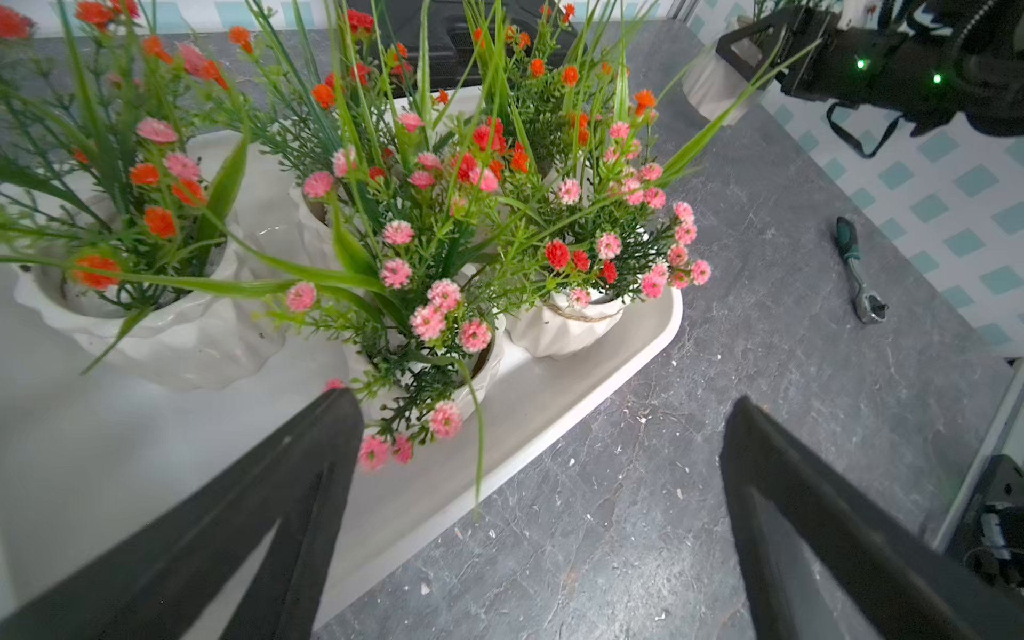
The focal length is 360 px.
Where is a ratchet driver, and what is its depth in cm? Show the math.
Location: (852, 259)
Edges: (835, 222), (877, 323)
Size in the image = sqrt((877 - 835)^2 + (323 - 222)^2) = 109 px
Physical size ≈ 14.9 cm
Depth = focal length * physical size / size in the image = 360 * 14.9 / 109 = 49.2 cm
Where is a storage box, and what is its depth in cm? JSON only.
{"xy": [553, 421], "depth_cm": 22.3}
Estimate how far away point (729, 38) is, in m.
0.378
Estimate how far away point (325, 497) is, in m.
0.081
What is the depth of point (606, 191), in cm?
17.8
